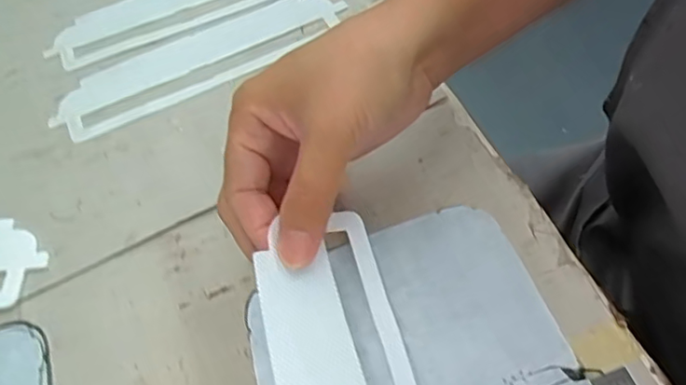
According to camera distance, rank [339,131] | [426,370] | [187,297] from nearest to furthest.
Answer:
[339,131]
[426,370]
[187,297]

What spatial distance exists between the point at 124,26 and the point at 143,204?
0.478ft

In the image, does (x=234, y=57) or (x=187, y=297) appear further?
(x=234, y=57)

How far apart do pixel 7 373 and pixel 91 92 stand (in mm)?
170

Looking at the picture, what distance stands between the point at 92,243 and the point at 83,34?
0.533 feet

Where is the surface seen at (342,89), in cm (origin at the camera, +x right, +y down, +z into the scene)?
(0.0, -4.0, 22.5)

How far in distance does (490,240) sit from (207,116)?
177 mm

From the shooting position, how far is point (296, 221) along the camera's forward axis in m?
0.231

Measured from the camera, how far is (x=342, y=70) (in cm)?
22.5

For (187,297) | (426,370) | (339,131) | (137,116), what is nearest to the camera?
(339,131)

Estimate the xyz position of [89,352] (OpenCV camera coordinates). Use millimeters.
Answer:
(-120, 76, 283)

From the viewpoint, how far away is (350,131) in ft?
0.756

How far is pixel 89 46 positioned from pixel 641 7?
0.414 m

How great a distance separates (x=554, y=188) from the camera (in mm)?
456

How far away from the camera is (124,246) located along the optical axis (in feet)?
1.006

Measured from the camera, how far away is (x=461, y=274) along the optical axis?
0.275 metres

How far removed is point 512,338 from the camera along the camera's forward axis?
258 mm

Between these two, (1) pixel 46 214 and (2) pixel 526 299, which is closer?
(2) pixel 526 299

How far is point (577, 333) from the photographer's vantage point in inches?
10.06

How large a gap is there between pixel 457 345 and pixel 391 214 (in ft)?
0.243

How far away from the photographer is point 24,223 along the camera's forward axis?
318mm

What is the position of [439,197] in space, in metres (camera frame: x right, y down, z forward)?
(0.050, 0.002, 0.300)

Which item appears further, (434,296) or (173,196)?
(173,196)
